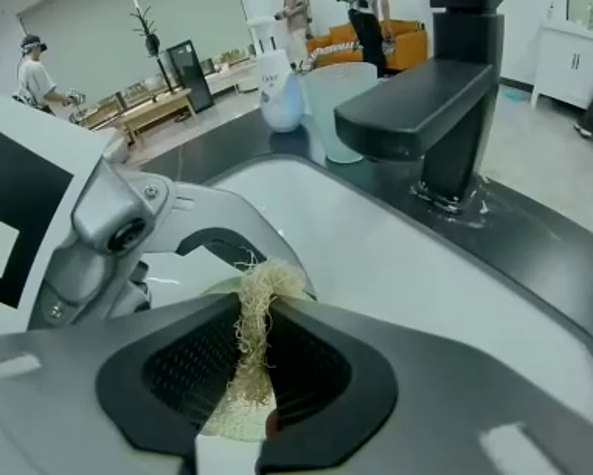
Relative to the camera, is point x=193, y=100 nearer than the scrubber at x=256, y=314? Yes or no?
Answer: No.
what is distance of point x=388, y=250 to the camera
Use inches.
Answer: 8.7 inches.
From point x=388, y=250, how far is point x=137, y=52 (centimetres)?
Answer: 410.2 centimetres.
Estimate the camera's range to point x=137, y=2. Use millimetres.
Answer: 1779 millimetres.
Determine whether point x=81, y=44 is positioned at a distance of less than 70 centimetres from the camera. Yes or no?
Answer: No.
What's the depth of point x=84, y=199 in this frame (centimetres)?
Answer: 6.1 centimetres.
